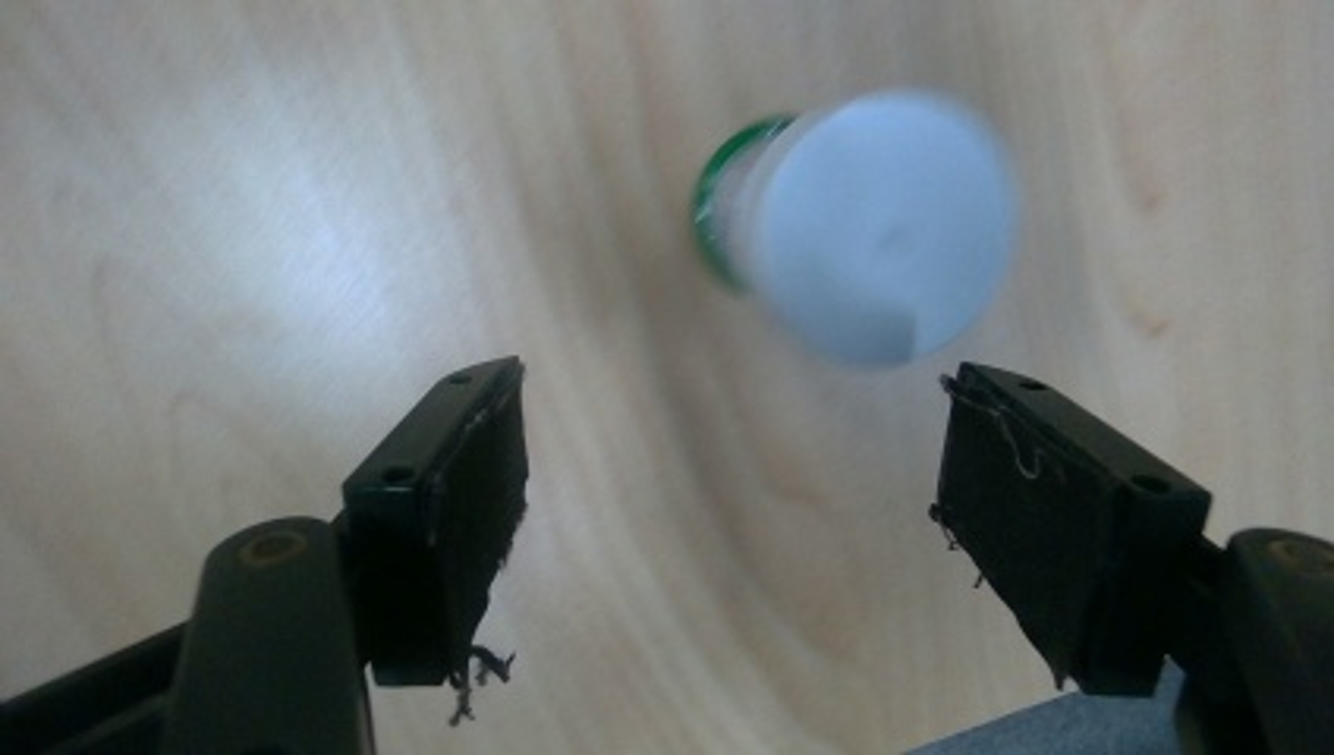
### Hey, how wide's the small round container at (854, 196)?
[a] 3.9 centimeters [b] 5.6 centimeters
a

